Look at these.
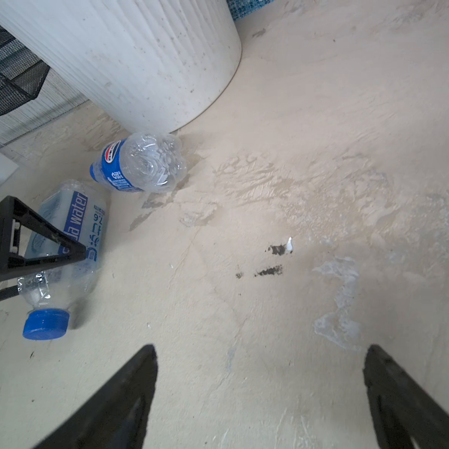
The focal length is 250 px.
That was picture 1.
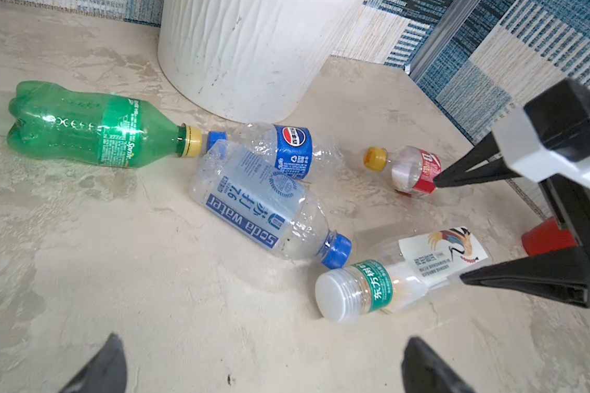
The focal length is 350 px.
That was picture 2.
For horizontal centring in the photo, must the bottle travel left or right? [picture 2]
Right
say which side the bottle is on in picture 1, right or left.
Left
